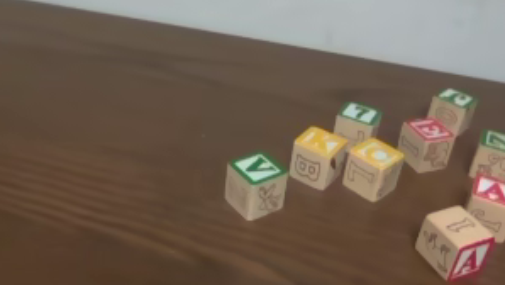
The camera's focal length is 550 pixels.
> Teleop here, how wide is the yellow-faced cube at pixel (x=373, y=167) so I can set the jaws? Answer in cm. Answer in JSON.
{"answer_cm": 3.6}
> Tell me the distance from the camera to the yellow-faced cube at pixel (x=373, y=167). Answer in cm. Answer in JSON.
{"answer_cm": 38.0}
